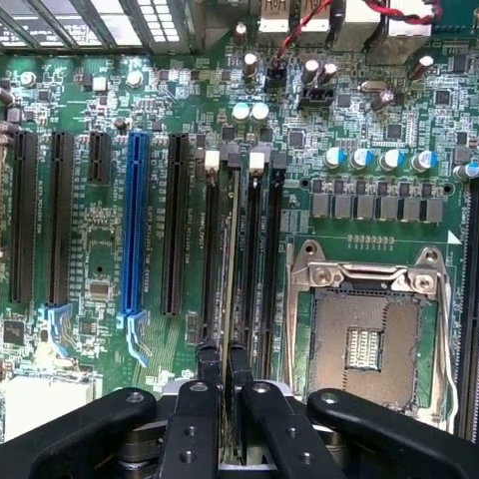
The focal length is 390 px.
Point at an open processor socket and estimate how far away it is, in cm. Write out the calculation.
Position in the image: (364, 338)
Endpoints: (284, 331), (449, 339)
Size in pixels = √((449 - 284)² + (339 - 331)²) = 165 px
True size ≈ 7.5 cm
Distance from the camera = focal length · true size / size in pixels = 390 · 7.5 / 165 = 17.7 cm
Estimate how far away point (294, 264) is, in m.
0.193
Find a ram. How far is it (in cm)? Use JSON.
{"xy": [230, 248], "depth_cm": 19.1}
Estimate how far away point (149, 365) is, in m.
0.205
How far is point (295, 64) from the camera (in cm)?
19.1
